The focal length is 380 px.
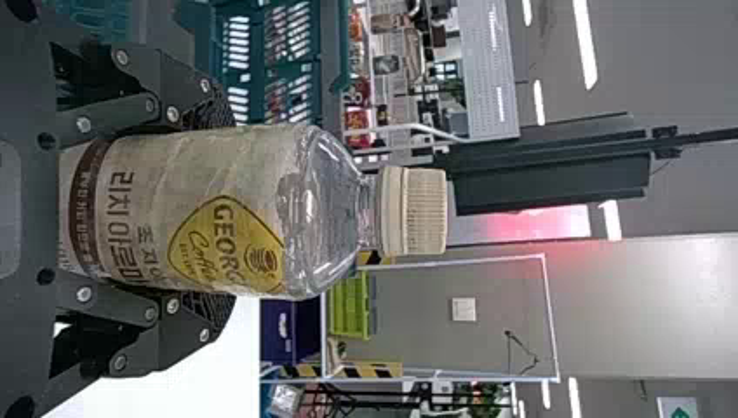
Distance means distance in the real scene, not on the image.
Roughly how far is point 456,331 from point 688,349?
43.13 inches

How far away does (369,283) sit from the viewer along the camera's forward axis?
2.064 metres

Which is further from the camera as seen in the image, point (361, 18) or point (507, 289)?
point (507, 289)

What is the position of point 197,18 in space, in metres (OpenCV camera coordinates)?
(-0.109, -0.116, 0.231)

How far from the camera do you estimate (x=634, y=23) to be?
3182mm

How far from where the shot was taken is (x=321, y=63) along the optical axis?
1.770ft

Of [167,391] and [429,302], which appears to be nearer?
[167,391]

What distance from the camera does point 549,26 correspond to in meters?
5.221

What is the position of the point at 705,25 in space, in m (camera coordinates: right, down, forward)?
(2.139, -1.176, 2.429)

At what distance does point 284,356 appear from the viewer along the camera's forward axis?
1.688 metres

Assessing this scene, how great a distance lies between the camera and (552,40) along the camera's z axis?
5104mm

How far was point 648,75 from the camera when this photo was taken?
9.786 ft

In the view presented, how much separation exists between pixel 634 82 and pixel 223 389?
3783 mm

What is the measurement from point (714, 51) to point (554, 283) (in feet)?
5.972

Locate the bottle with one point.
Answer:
(201,209)

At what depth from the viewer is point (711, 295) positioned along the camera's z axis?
5.998 feet

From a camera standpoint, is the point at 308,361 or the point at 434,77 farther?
the point at 434,77

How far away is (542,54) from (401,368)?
199.09 inches
